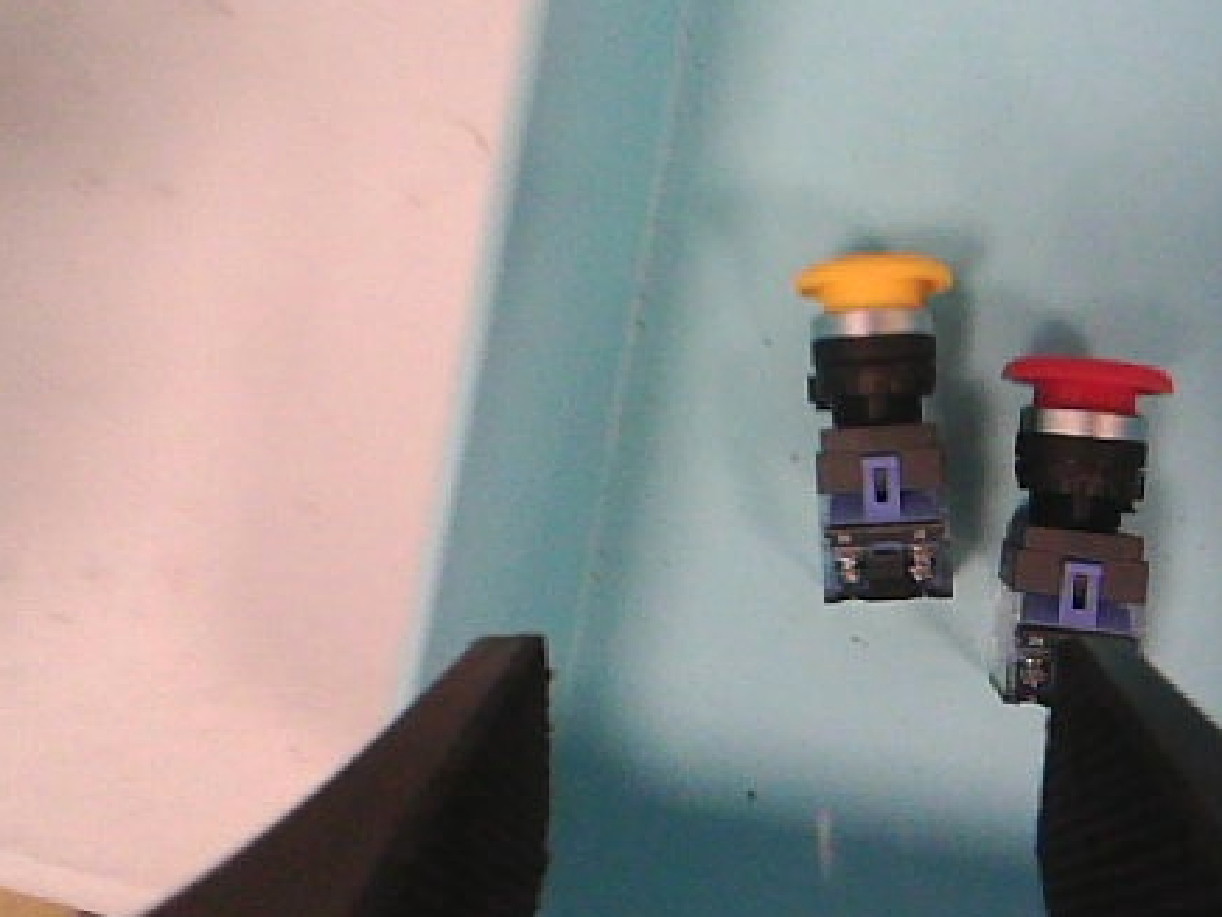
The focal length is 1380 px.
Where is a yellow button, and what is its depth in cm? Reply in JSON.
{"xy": [892, 281], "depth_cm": 31.3}
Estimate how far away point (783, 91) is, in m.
0.364
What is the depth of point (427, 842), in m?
0.083
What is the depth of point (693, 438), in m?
0.349
